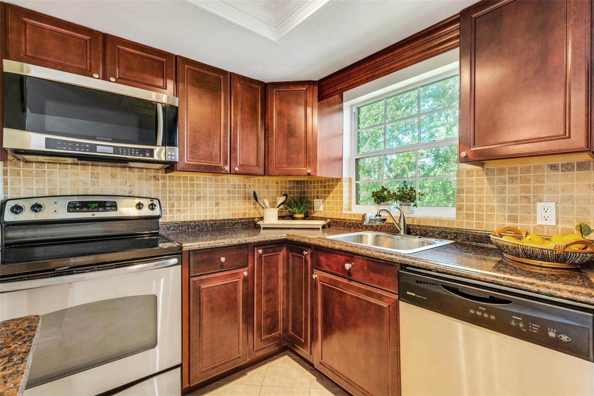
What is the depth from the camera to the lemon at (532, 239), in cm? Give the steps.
Edges: (522, 238), (545, 242)
True size parallel to the image plane: about 9.6 cm
Size in the image = sqrt((545 - 522)^2 + (242 - 238)^2) = 23 px
Focal length: about 270 px
Depth = focal length * true size / size in the image = 270 * 9.6 / 23 = 112.7 cm
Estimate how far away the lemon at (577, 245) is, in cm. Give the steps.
Edges: (563, 237), (586, 246)
True size parallel to the image plane: about 9.5 cm
Size in the image = sqrt((586 - 563)^2 + (246 - 237)^2) = 25 px
Depth = focal length * true size / size in the image = 270 * 9.5 / 25 = 102.6 cm
